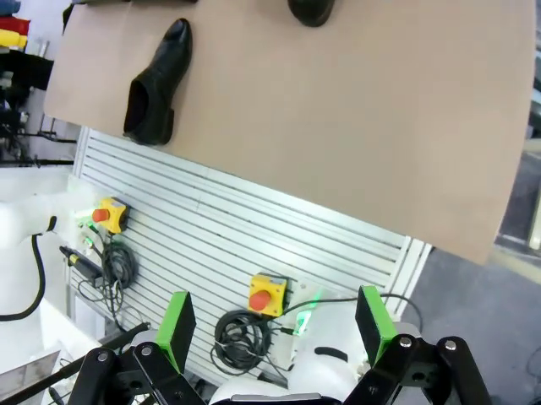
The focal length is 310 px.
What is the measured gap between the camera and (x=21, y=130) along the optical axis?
2186 mm

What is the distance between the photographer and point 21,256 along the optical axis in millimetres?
1001

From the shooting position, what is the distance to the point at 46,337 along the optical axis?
2.996ft

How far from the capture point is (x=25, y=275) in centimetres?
102.6

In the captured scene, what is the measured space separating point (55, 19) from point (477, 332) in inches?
158.50

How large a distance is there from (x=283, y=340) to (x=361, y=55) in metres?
0.62

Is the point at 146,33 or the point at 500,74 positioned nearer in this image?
the point at 500,74

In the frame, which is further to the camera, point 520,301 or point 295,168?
point 520,301

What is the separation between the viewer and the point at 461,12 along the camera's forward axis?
0.38 m

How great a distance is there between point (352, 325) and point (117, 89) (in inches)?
29.00

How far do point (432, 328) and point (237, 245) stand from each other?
111.8 centimetres

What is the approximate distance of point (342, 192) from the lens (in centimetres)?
49.2

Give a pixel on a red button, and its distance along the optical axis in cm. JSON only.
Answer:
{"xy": [266, 295], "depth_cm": 62.0}

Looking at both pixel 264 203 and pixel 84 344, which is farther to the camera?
pixel 84 344

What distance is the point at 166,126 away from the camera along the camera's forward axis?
21.63 inches

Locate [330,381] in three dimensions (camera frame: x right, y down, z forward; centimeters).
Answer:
(8.7, 25.1, 39.0)

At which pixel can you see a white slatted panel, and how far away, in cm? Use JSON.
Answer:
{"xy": [254, 229], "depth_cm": 69.6}

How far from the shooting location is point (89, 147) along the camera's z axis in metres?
0.86

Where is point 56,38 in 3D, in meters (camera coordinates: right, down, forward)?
(-1.996, -1.586, 2.028)
